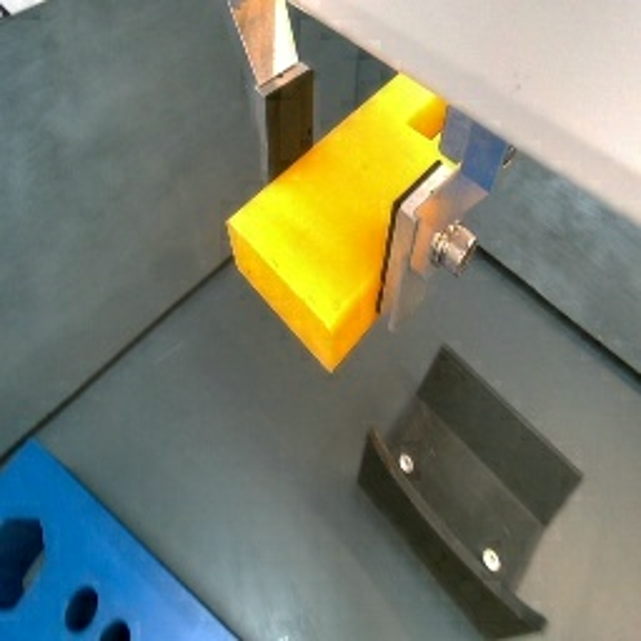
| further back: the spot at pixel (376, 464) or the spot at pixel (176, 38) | The spot at pixel (176, 38). |
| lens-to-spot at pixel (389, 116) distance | 6.6 inches. |
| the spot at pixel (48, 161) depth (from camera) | 12.4 inches. |
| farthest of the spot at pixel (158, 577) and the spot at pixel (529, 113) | The spot at pixel (158, 577). |
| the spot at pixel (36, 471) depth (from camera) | 10.4 inches. |
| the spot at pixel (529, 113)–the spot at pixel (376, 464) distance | 8.7 inches. |
